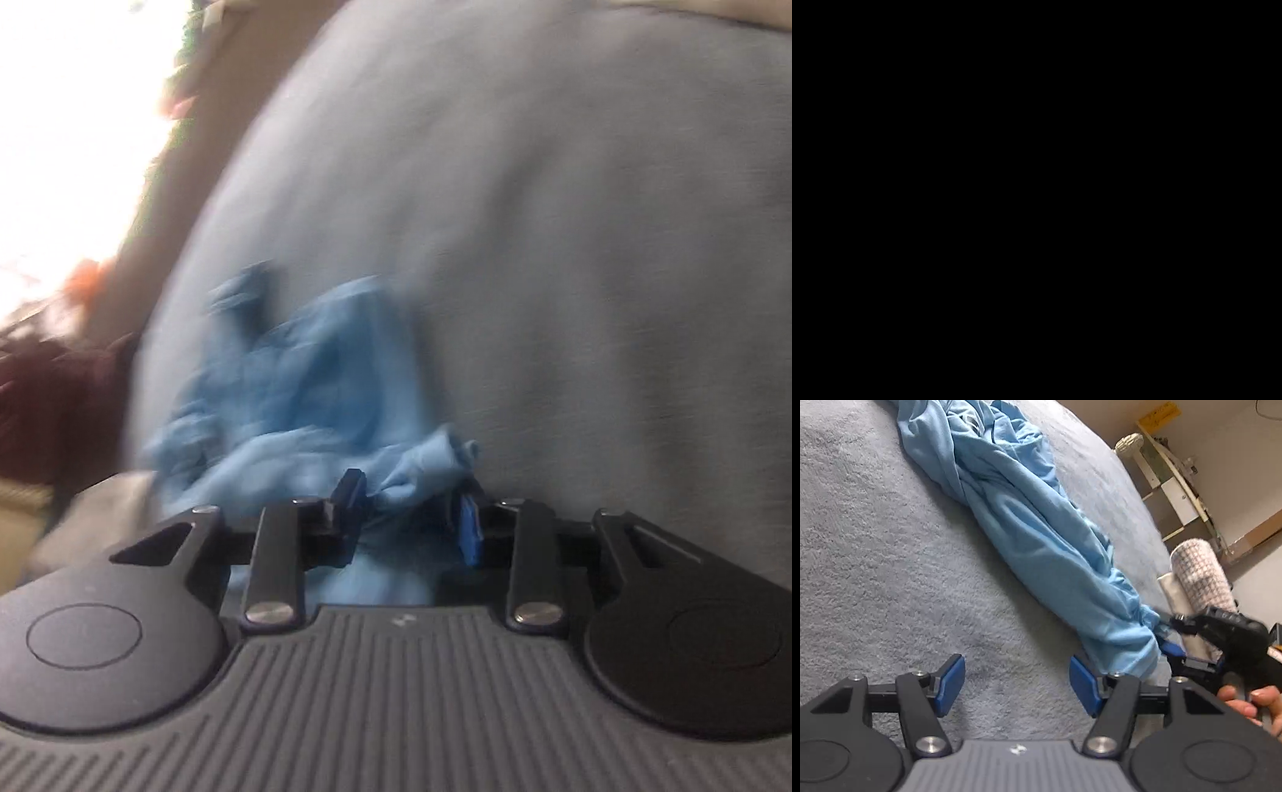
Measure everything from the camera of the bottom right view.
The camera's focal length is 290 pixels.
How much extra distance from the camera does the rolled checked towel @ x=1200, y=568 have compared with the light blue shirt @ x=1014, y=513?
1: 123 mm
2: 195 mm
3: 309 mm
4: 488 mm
3
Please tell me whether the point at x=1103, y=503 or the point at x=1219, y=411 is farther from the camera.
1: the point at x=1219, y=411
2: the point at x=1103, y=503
1
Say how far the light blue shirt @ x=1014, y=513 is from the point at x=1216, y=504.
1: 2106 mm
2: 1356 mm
1
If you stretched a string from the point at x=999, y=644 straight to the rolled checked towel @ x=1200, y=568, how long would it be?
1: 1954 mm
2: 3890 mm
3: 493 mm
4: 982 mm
3
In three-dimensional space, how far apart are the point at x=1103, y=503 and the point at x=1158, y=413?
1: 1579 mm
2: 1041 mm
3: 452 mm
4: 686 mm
1
